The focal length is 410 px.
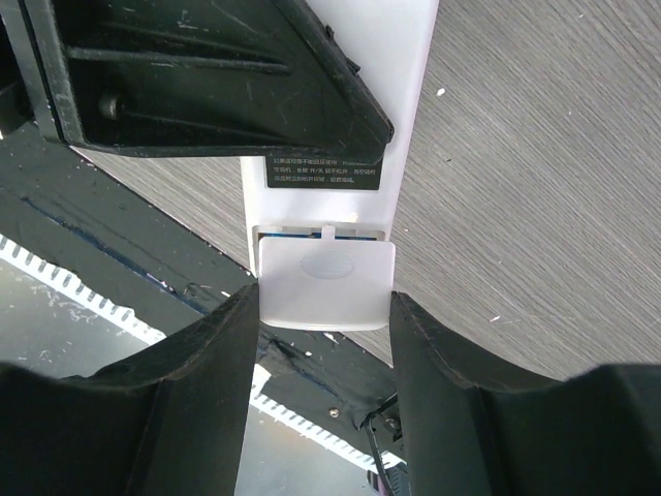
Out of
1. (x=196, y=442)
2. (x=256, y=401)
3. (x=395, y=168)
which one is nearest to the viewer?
(x=196, y=442)

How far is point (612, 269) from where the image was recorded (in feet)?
0.983

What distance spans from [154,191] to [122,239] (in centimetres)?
5.3

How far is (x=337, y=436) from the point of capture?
1.349 feet

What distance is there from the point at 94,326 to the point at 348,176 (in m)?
0.331

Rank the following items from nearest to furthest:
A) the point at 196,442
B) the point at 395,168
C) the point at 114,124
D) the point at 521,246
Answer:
the point at 196,442 < the point at 114,124 < the point at 395,168 < the point at 521,246

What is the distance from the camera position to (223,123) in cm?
10.6

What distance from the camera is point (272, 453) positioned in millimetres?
434

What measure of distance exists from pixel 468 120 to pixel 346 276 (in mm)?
167

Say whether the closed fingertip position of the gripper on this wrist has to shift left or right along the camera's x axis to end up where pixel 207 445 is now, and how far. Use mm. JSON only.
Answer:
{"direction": "left", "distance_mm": 22}

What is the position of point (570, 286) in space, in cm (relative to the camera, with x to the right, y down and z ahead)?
(18.4, 3.0, 30.9)

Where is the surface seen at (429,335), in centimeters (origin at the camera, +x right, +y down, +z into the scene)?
(2.3, 2.1, 9.7)

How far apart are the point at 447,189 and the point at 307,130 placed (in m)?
0.190

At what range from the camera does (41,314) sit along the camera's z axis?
357 millimetres

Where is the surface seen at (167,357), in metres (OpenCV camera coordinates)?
(-0.033, 0.022, 0.082)

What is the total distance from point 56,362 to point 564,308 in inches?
18.06

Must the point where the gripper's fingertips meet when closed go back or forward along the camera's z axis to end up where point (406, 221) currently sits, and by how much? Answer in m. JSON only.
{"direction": "forward", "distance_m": 0.143}

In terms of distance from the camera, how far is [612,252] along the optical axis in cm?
29.3

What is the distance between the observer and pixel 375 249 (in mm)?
140

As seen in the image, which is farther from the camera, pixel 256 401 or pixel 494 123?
pixel 256 401

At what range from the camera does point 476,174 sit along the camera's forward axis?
272mm

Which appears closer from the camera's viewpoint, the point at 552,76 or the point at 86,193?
the point at 552,76

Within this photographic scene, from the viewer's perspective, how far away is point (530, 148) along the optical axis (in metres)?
0.261

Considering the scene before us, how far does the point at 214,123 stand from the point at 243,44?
0.071 ft

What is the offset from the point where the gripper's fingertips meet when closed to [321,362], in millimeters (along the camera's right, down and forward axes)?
(-7, 85, 215)

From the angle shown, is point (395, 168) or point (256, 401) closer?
point (395, 168)

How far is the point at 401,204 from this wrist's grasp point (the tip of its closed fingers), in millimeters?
154
